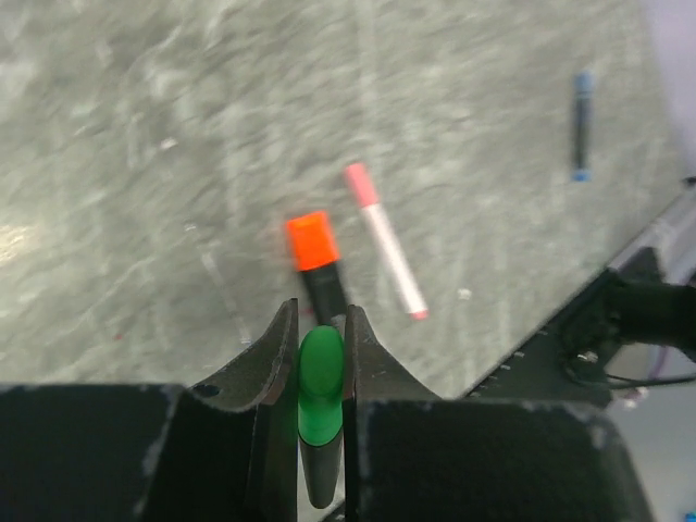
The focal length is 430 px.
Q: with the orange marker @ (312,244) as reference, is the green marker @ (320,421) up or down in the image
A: down
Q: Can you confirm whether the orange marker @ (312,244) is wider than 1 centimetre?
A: yes
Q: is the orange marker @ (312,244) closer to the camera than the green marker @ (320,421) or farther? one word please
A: farther
